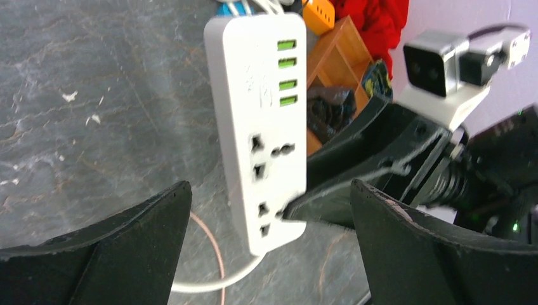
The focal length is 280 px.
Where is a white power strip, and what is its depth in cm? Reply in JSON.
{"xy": [254, 44], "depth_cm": 13.9}
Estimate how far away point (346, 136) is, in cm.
22.9
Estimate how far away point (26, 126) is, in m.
0.206
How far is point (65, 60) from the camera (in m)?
0.228
